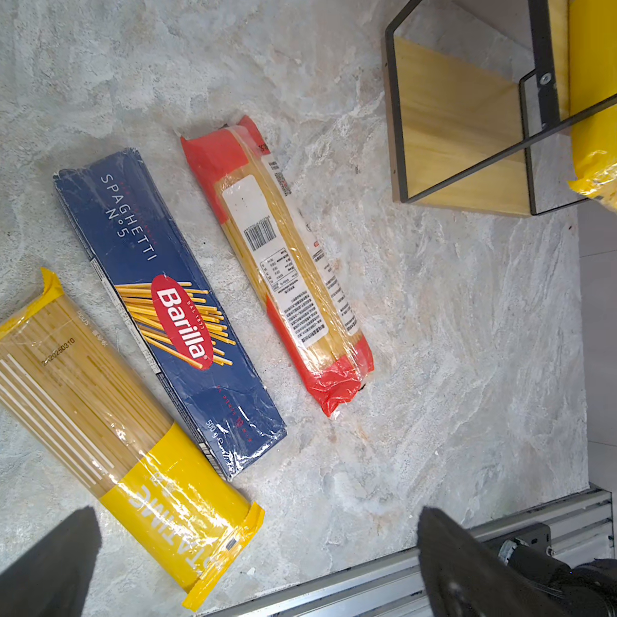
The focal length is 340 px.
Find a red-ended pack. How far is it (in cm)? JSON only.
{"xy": [283, 258], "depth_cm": 34.9}
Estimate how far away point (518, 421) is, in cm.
55.3
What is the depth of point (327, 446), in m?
0.390
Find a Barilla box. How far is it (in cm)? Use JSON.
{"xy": [142, 260], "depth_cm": 27.9}
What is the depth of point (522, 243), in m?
0.591
